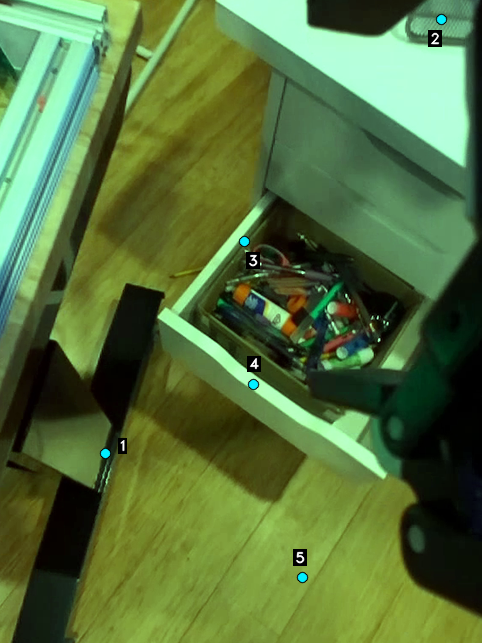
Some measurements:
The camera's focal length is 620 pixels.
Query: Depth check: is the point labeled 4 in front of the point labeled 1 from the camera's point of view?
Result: Yes
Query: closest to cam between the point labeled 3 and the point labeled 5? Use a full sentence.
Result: Of the point labeled 3 and the point labeled 5, the one in front from the camera's view is the point labeled 3.
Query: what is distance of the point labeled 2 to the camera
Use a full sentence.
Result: In camera coordinates, the point labeled 2 has a depth of 58.1cm.
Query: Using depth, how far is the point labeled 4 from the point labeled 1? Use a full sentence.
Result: The distance from the point labeled 4 to the point labeled 1 is 41.9cm.
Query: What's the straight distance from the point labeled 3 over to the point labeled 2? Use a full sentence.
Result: The segment joining the point labeled 3 and the point labeled 2 has a length of 37.8cm.
